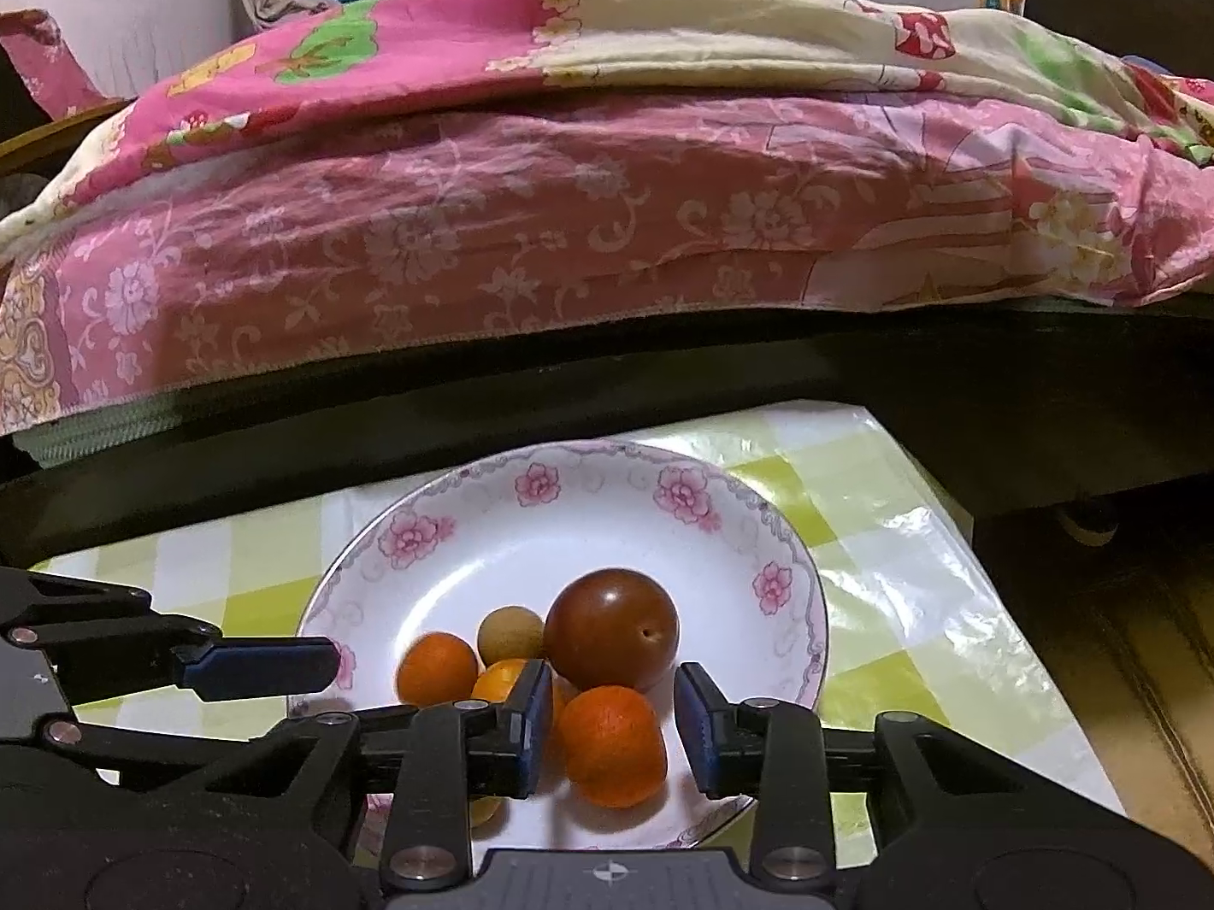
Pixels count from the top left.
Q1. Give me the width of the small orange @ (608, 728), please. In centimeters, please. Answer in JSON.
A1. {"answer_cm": 2.8}

